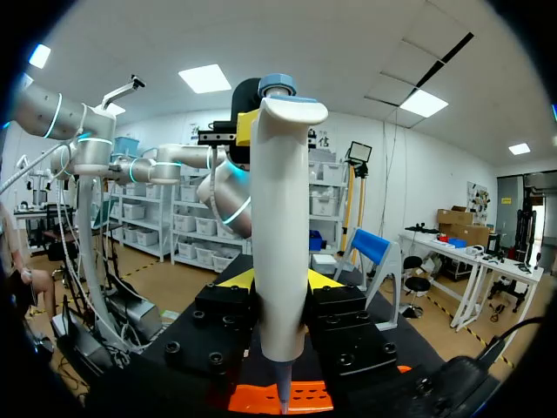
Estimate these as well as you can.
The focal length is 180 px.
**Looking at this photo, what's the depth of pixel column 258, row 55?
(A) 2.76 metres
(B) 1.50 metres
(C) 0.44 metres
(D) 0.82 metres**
B

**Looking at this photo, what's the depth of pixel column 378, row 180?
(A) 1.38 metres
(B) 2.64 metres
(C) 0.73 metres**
B

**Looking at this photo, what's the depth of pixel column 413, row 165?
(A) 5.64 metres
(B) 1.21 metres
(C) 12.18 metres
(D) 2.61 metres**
D

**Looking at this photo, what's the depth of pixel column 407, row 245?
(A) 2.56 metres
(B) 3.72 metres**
A

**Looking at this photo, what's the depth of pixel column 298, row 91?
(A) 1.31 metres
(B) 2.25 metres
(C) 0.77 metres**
B

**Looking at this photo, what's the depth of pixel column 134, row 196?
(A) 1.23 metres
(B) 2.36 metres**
B

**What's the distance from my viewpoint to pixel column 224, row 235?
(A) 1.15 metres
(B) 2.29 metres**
B

